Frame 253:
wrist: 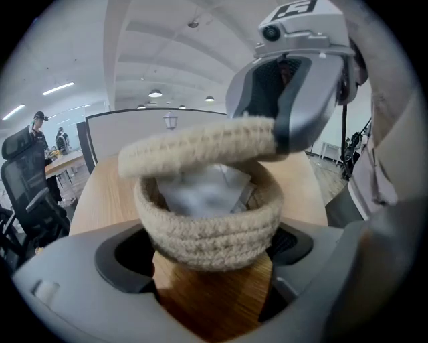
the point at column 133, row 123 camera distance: 496 millimeters
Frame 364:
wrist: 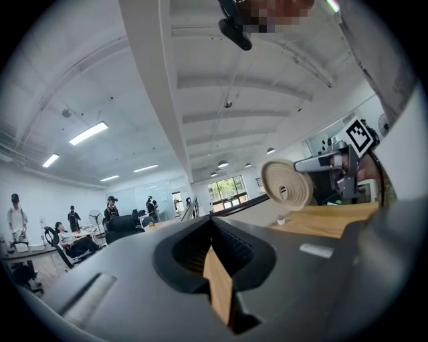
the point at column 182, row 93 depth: 2298 millimeters
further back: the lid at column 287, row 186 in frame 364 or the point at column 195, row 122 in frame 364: the point at column 195, row 122 in frame 364
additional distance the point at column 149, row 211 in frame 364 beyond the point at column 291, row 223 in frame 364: 2839 millimeters
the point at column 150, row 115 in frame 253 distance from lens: 554 millimeters
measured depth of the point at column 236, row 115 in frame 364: 3721 millimeters
